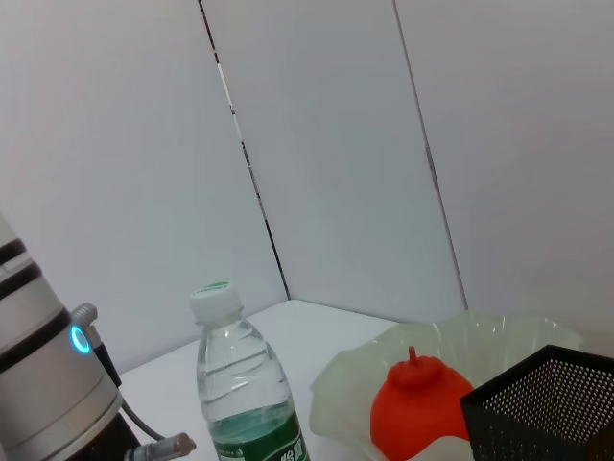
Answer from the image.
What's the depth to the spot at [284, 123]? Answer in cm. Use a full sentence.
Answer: Seen from the camera, the spot at [284, 123] lies at a depth of 79.7 centimetres.
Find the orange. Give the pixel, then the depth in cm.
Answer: [418, 403], 41.8 centimetres
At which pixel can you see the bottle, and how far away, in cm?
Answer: [246, 390], 37.8 centimetres
